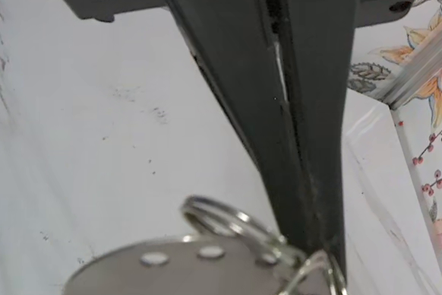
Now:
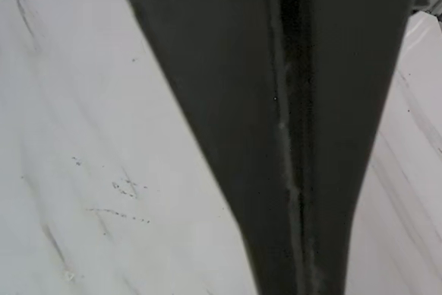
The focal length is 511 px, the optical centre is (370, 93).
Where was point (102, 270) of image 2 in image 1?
out of view
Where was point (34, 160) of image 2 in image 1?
[2, 234]
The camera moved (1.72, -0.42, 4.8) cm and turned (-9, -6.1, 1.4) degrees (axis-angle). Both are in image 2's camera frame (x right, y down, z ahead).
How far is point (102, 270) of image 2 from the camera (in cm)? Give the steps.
Same point in image 1: out of view, so can't triangulate
Depth ~ 38.9 cm
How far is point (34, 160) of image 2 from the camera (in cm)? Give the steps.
Same point in image 1: (2, 234)
Lens distortion: small, but non-square pixels can throw off triangulation
Depth ~ 40.1 cm
